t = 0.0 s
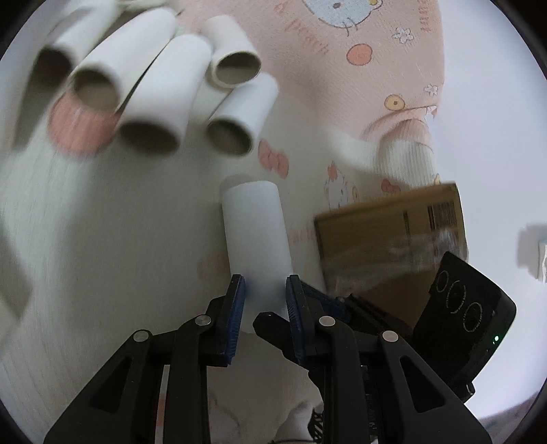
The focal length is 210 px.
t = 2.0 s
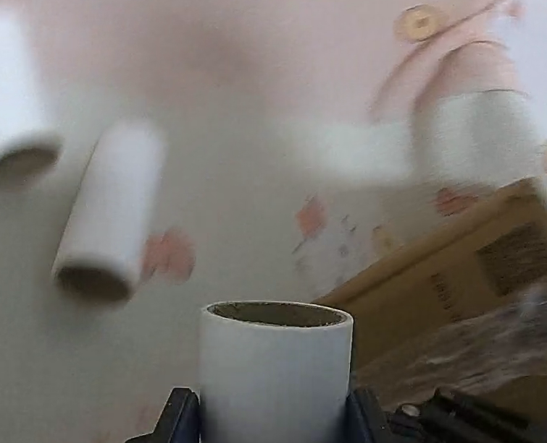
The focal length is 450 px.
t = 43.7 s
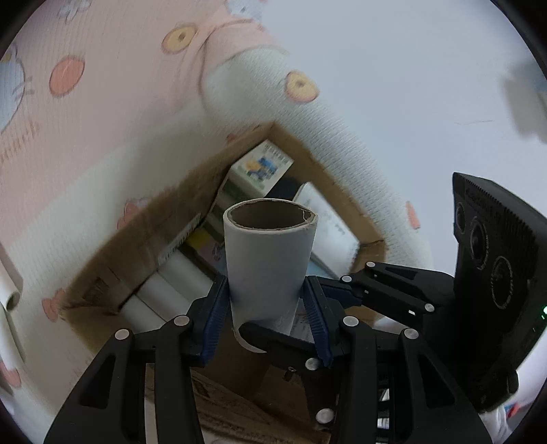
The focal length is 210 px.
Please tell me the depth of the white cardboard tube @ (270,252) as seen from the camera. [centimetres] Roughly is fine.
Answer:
9 centimeters
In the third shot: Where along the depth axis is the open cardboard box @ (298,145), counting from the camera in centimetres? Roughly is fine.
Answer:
26 centimeters
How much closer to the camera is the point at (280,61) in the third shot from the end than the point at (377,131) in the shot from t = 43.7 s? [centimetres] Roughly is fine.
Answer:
4 centimeters
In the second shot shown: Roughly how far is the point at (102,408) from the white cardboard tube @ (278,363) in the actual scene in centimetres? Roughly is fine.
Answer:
12 centimeters
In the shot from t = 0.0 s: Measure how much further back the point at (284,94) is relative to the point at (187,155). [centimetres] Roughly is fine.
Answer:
13 centimeters
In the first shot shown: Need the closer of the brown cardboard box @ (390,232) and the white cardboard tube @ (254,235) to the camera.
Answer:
The white cardboard tube
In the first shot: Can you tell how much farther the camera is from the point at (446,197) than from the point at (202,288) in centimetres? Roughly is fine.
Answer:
3 centimeters
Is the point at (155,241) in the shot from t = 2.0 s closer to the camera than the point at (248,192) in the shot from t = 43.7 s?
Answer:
No
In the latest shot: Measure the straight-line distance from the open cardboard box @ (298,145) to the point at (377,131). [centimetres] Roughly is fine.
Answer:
14 centimeters
